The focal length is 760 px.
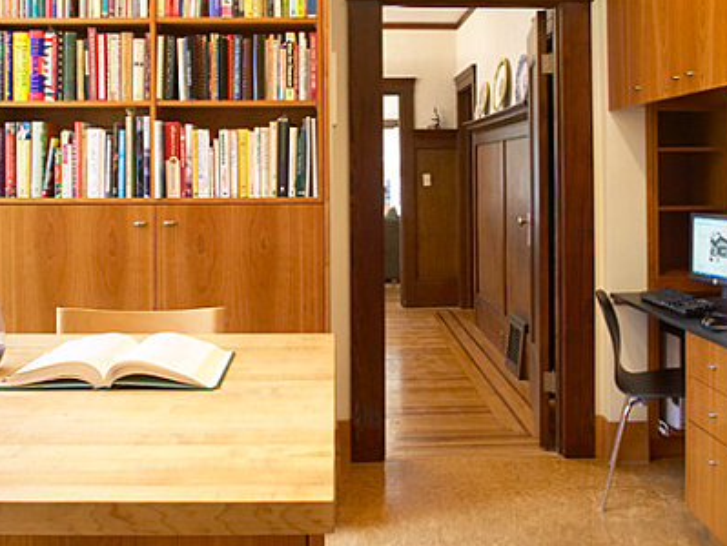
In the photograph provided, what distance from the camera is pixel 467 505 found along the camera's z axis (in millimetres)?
3118

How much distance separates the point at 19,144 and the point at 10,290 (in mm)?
564

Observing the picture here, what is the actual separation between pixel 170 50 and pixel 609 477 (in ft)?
7.79

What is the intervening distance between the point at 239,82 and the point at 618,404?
2.23m

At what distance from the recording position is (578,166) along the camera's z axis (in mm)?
3517

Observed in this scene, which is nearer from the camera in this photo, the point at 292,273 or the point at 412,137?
the point at 292,273

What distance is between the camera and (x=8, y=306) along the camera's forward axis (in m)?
2.82

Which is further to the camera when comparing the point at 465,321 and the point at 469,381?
the point at 465,321

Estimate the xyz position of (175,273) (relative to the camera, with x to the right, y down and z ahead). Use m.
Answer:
(-0.72, 0.00, 2.87)

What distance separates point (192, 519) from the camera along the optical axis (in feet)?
2.73

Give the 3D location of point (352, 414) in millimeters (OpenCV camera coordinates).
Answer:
(-54, 642, 3499)

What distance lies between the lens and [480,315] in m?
6.68

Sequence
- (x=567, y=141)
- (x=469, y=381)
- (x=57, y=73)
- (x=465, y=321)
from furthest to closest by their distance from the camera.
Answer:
(x=465, y=321) → (x=469, y=381) → (x=567, y=141) → (x=57, y=73)

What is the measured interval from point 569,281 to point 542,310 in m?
0.22

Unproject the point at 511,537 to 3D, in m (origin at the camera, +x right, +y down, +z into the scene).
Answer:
(0.53, 0.95, 2.84)

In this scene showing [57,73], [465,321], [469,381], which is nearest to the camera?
[57,73]

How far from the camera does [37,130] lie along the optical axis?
111 inches

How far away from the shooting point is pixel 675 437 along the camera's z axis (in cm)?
366

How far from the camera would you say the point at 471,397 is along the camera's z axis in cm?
462

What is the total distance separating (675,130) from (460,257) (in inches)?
156

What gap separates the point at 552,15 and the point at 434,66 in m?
4.36

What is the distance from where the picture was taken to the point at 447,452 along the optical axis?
12.2ft
